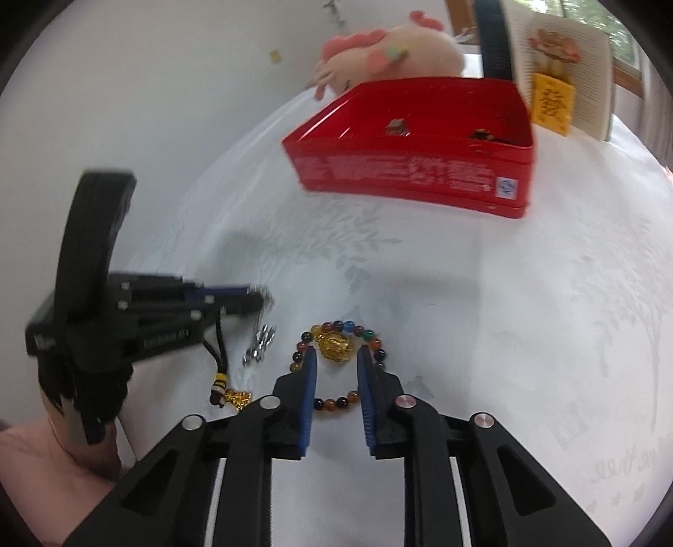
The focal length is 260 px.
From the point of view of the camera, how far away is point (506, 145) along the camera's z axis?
0.131 meters

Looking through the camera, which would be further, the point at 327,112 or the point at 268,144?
the point at 268,144

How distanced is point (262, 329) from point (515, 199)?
9.07 inches

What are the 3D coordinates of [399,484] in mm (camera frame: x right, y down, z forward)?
(35, 109, 108)

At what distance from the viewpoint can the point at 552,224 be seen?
15.8cm

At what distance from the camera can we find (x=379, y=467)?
11.8 centimetres

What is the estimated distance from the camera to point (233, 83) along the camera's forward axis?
0.956m

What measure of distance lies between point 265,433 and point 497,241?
19.6 centimetres

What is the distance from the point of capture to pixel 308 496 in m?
0.118

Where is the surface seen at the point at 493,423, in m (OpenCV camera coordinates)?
(0.049, 0.042, 0.061)

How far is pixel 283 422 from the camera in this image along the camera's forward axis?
0.241 feet

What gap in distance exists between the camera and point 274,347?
0.188 meters

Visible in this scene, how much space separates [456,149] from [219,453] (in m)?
0.221

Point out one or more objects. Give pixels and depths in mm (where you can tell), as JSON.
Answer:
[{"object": "book", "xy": [594, 84]}, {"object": "gold pendant", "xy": [236, 398], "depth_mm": 169}, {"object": "bracelet", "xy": [336, 356]}]

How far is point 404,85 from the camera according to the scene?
0.981 feet

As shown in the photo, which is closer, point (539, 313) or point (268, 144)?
point (539, 313)

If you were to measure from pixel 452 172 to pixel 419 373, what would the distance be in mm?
153
